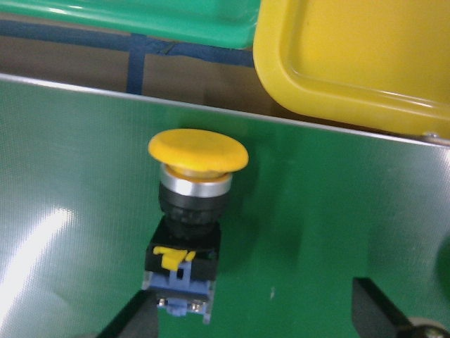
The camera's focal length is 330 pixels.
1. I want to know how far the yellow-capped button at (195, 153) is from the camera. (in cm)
Approx. 12.7 cm.
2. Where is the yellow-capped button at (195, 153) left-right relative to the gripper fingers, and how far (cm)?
Left by 2.4 cm.
